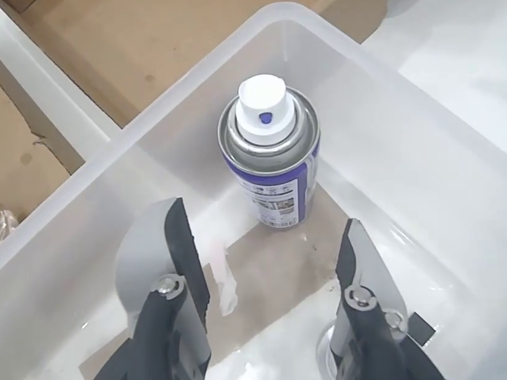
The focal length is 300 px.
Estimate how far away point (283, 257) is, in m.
0.20
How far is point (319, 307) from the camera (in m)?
0.19
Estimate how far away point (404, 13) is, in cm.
24.2
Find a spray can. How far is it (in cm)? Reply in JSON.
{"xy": [269, 129], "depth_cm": 11.1}
